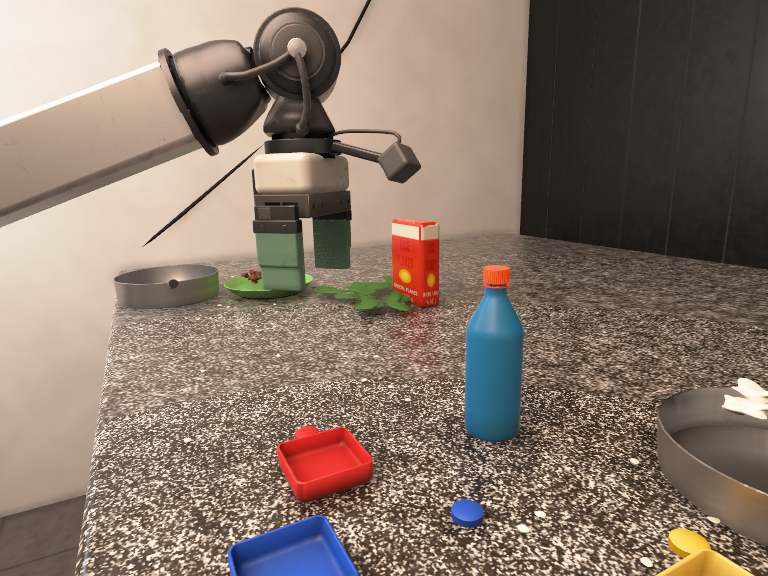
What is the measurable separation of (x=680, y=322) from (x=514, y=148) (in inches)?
68.42

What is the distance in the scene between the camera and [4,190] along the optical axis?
38.1cm

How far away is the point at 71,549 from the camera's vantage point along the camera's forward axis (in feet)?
5.423

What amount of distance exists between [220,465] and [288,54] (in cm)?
46.1

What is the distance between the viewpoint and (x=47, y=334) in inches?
69.77

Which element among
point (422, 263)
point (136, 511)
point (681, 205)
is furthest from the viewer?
point (681, 205)

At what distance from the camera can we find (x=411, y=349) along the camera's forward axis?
0.942 meters

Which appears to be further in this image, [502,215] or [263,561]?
[502,215]

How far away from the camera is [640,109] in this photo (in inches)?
78.73

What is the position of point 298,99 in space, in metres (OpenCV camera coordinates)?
(-0.072, -0.159, 0.404)

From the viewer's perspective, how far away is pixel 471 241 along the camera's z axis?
2.396 meters

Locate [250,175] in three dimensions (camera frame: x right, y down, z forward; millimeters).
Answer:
(-556, -469, 1992)

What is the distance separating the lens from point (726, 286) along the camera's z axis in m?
1.378

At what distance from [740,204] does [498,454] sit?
5.509ft

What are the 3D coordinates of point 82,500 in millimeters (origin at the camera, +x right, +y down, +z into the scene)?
(-1202, 847, 1905)

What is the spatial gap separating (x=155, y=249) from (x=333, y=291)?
0.958 m

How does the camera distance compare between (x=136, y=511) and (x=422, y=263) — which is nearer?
(x=136, y=511)

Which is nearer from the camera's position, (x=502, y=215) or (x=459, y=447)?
(x=459, y=447)

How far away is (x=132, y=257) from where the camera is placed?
1851 mm

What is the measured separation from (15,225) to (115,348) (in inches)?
41.49

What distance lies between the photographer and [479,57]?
7.814 feet

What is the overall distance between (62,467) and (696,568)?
7.172 ft

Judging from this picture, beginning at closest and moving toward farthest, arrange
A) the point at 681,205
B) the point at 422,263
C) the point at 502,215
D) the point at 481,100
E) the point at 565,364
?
1. the point at 565,364
2. the point at 422,263
3. the point at 681,205
4. the point at 481,100
5. the point at 502,215
